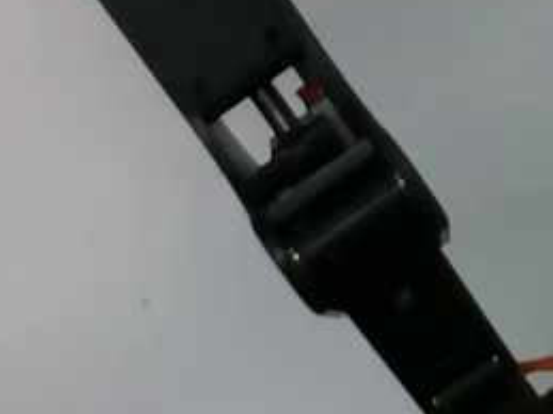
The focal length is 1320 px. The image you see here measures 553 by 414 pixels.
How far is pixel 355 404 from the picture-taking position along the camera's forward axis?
42.1cm

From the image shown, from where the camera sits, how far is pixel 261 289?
0.454 meters

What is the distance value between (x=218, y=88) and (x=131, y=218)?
0.985ft

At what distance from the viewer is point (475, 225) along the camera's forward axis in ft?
1.495

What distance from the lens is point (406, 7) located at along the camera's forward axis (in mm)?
508

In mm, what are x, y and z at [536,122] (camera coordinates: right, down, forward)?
(93, -30, 470)

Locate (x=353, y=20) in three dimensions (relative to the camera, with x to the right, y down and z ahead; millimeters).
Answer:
(29, -72, 511)

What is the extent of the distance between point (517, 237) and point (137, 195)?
13.9cm

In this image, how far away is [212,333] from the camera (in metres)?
0.447

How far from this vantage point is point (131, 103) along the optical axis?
51.1 centimetres

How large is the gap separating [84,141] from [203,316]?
9.5cm

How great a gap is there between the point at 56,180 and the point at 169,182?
0.044 meters

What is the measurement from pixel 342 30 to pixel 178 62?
33.0 centimetres

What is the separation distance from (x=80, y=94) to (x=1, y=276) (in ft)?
0.265

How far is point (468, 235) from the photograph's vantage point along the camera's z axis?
1.490 feet

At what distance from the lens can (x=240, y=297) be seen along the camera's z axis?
0.454 metres

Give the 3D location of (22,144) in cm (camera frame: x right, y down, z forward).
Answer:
(-9.6, -2.4, 51.1)

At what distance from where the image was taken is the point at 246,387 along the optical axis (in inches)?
17.00
